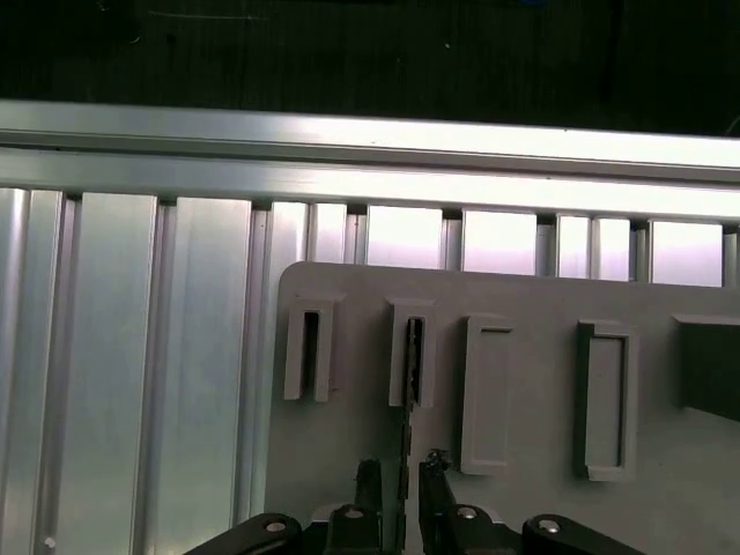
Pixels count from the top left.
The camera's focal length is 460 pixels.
The tray at (347, 428) or the spot at (313, 43), farther from camera?
spot at (313, 43)

Quick one: depth of the spot at (361, 58) in inches? Just the number.
40.2

Guess how far the spot at (438, 242) is from the lens. (Unit: inches) Just the number.
7.4

the depth at the spot at (542, 456) in inches? Just the number.
7.0

Is the spot at (340, 359) set back farther from the camera than the spot at (415, 67)? Answer yes or no.
No.

Looking at this photo, what's the depth of the spot at (657, 311) in inches? Just the number.
7.2

